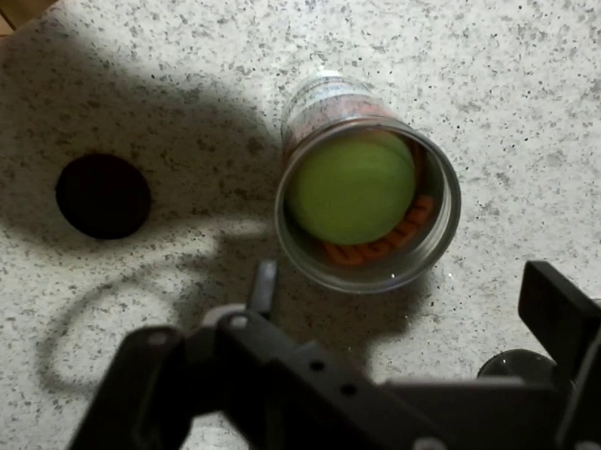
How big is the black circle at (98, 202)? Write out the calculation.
Actual span ≈ 7.7 cm
Edge pixels: (79, 231), (127, 161)
Span in the image = sqrt((127 - 79)^2 + (231 - 161)^2) = 85 px
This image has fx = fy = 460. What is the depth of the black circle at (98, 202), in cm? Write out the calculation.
Distance = focal length * actual span / span in the image = 460 * 7.7 / 85 = 41.7 cm
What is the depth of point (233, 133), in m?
0.391
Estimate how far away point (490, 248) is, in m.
0.451
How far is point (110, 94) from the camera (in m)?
0.373
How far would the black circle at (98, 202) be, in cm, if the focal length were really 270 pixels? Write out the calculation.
Distance = focal length * actual span / span in the image = 270 * 7.7 / 85 = 24.5 cm
